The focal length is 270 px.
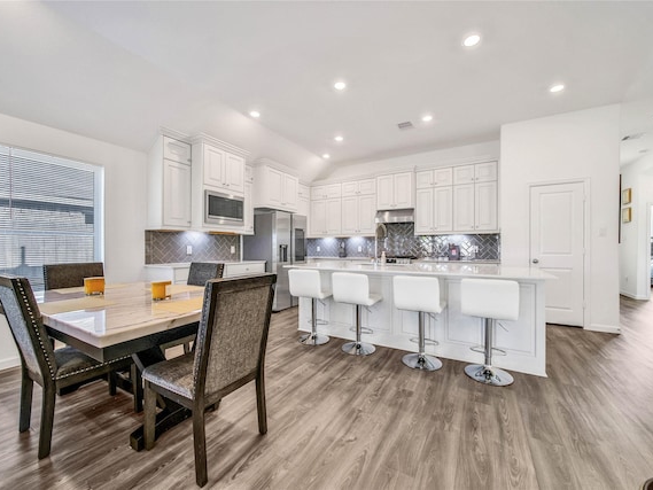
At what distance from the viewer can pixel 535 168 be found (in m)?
3.85

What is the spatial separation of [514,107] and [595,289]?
8.76ft

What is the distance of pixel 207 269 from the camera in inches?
106

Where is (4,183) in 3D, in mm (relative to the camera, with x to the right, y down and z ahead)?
(-3191, -615, 2788)

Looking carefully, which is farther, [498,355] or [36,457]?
[498,355]

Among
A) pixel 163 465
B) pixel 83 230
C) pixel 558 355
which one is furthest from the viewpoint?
pixel 83 230

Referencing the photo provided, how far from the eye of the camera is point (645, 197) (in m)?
5.38

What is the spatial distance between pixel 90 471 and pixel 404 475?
5.39 ft

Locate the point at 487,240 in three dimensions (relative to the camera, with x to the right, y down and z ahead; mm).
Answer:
(2903, -83, 4798)

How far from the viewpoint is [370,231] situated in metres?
5.65

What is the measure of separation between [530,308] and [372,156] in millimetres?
4078

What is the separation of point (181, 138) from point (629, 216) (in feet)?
28.8

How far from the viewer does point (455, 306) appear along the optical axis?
2.72 meters

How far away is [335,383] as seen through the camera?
7.54 ft

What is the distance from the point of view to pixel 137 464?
4.92 ft

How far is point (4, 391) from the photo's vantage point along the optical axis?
227 centimetres

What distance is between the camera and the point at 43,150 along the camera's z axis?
3.00 metres

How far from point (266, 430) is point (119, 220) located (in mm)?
3304

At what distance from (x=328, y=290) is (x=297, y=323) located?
1053 millimetres

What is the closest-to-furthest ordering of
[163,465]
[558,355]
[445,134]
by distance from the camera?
[163,465] < [558,355] < [445,134]

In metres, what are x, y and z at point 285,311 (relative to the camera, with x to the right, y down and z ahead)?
(-0.73, 1.19, 4.89)

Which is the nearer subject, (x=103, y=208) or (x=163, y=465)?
(x=163, y=465)
